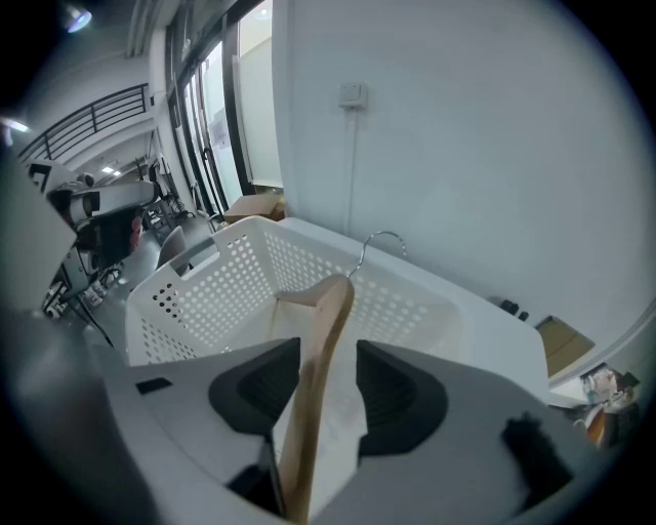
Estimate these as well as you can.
### Can you see whether the white perforated basket located at (x=201, y=300) or point (x=314, y=193) is farther from the camera?
point (x=314, y=193)

### Can you see whether point (x=258, y=278) or point (x=283, y=377) is farther from the camera?
point (x=258, y=278)

### Can you see whether point (x=363, y=121) or point (x=417, y=323) is farther from the camera?
point (x=363, y=121)

### Can you see whether point (x=290, y=364) or point (x=447, y=279) is farther from the camera?
point (x=447, y=279)

### Could you work out the distance between the white perforated basket located at (x=201, y=300) and point (x=417, y=323)?
approx. 344 millimeters

